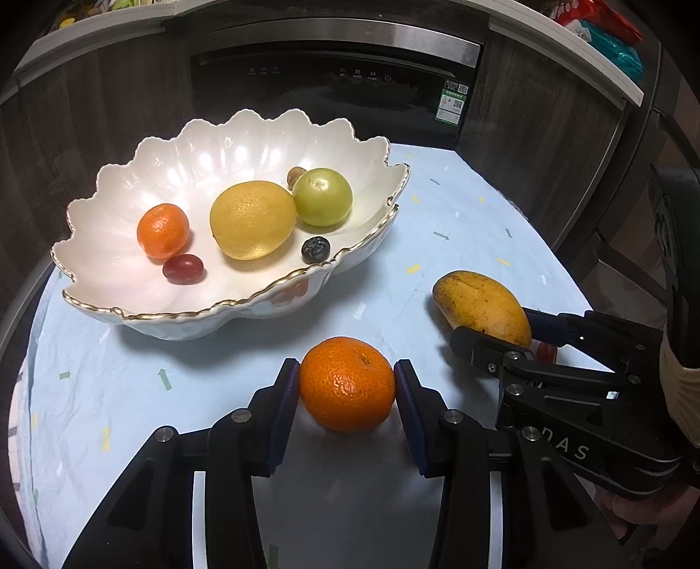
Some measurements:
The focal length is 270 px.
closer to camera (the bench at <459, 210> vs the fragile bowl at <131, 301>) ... The fragile bowl.
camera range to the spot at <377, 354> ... 117 millimetres.
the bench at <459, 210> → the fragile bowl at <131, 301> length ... 312 millimetres.
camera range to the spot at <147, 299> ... 144 millimetres.
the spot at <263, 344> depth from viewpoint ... 155 millimetres.
